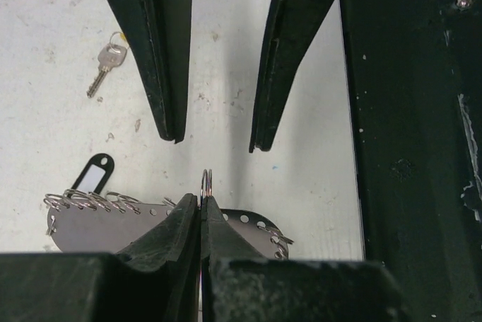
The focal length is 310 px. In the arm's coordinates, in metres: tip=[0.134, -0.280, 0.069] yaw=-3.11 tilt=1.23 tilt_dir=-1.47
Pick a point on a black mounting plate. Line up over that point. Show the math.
Black mounting plate: at (422, 169)
Going straight down, the gripper lands at: (220, 220)
Gap right in the image ≈ 0.127 m
Gap up in the image ≈ 0.029 m
Image right, in the arm's axes = (cos(yaw), sin(yaw)) = (cos(-3.11), sin(-3.11)) = (-1.000, -0.032)
Image up, in the arm's axes = (-sin(yaw), cos(yaw)) = (0.032, -1.000)
Move = gap right × image right + gap up × image up = 0.127 × (-1.000, -0.032) + 0.029 × (0.032, -1.000) = (-0.126, -0.033) m
New position = tip + move = (0.134, -0.280) + (-0.126, -0.033) = (0.008, -0.313) m
Distance to move = √((-0.126)² + (-0.033)²) = 0.130 m
Lined up before moving (within 0.02 m)? 0.130 ≥ 0.02, so no
